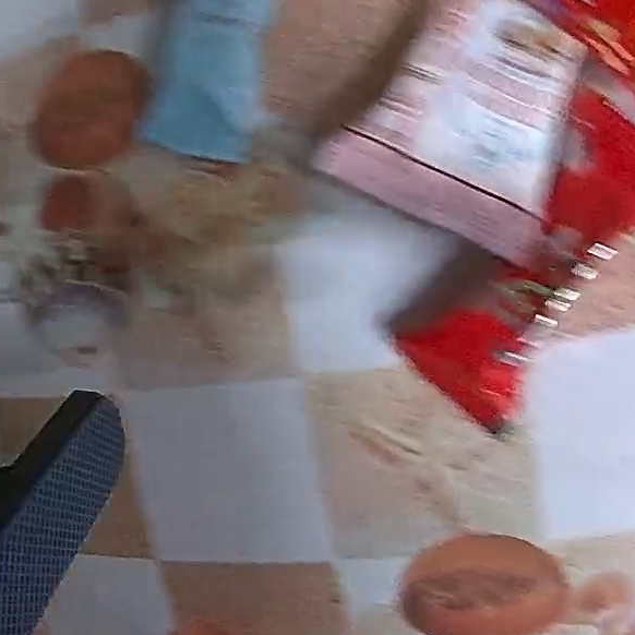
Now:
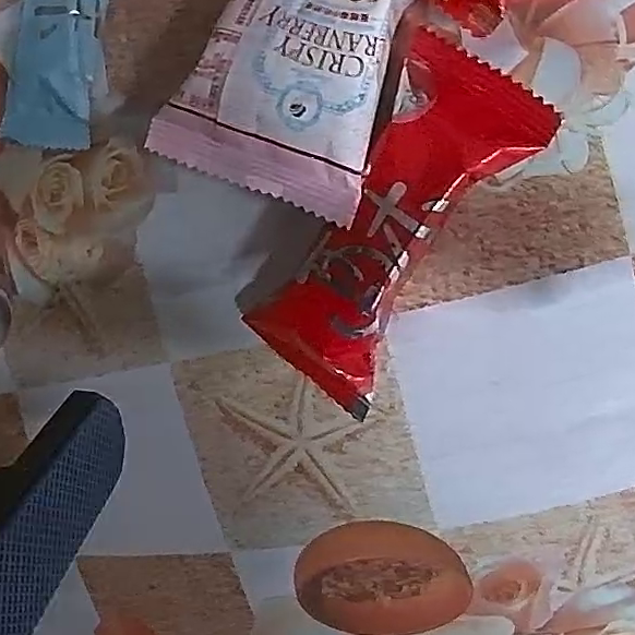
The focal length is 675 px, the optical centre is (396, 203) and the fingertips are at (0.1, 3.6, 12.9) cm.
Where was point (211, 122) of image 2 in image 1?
[399, 155]
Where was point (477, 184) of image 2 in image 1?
[624, 235]
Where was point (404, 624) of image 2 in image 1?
[498, 632]
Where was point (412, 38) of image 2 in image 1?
[581, 98]
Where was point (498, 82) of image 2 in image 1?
out of view
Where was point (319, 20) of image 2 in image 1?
[505, 72]
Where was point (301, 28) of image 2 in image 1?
[490, 78]
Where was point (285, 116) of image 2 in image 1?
[473, 157]
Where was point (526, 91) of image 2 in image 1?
out of view
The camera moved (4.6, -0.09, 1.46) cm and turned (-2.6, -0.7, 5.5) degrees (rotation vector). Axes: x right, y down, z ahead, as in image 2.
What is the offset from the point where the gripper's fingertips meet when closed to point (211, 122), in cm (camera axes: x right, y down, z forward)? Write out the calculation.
Same point in image 1: (399, 155)
Lens distortion: small
With the camera's turn undone = (399, 155) rotated by (2.6, 0.7, -5.5) degrees = (401, 124)
Shift in x = 401 − 211 = 190 px
Pixels from centre = 401 − 396 = 5 px
Depth = (focal length × move right − pixels from centre × move ahead) / shift = (675 × 4.6 − 5 × 1.46) / 190 = (3105 − 7.3) / 190 = 3097.7 / 190 = 16.3 cm
Right of the camera = (x − centre x) × depth / focal length = (211 − 396) × 16.3 / 675 = -4.5 cm
Down from the camera = (y − centre y) × depth / focal length = (122 − 203) × 16.3 / 675 = -2.0 cm
Offset = (right, down, depth) − fingertips = (-4.5, -2.0, 16.3) − (0.1, 3.6, 12.9) = (-4.6, -5.6, 3.4) cm
Between the fingers? no
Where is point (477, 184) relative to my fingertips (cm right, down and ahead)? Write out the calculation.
Same point in image 1: (624, 235)
Lens distortion: small
With the camera's turn undone = (624, 235) rotated by (2.6, 0.7, -5.5) degrees = (634, 182)
Shift in x = 634 − 477 = 157 px
Pixels from centre = 634 − 396 = 238 px
Depth = (focal length × move right − pixels from centre × move ahead) / shift = (675 × 4.6 − 238 × 1.46) / 157 = (3105 − 347.48) / 157 = 2757.52 / 157 = 17.6 cm
Right of the camera = (x − centre x) × depth / focal length = (477 − 396) × 17.6 / 675 = 2.1 cm
Down from the camera = (y − centre y) × depth / focal length = (184 − 203) × 17.6 / 675 = -0.5 cm
Offset = (right, down, depth) − fingertips = (2.1, -0.5, 17.6) − (0.1, 3.6, 12.9) = (2.0, -4.1, 4.7) cm
Between the fingers? no
